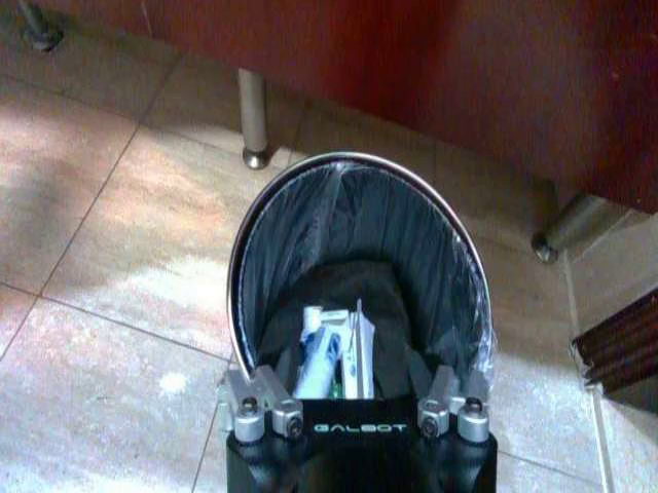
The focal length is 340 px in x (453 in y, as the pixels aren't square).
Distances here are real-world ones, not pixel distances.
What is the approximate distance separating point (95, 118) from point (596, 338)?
0.993m

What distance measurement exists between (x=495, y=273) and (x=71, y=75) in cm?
94.1

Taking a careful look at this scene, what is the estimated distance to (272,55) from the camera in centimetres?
47.6

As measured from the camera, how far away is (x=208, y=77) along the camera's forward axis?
0.758 m

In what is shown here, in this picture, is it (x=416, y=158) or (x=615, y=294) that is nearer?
(x=615, y=294)

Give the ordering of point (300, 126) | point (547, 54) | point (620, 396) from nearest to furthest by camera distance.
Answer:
1. point (547, 54)
2. point (620, 396)
3. point (300, 126)

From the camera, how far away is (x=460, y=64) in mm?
427

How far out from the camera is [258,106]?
607 mm

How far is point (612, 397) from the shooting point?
1.862 ft

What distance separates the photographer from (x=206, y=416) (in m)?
0.498

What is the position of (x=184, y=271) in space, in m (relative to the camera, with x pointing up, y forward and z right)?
(-0.024, 0.581, -0.256)

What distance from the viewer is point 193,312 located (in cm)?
55.6

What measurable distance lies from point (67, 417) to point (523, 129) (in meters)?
0.712

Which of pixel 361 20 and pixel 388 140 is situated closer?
pixel 361 20

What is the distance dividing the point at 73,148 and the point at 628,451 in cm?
106.8

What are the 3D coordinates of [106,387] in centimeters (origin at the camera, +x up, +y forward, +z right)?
(-14.9, 49.2, -33.4)

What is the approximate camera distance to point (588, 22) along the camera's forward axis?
36.8 centimetres
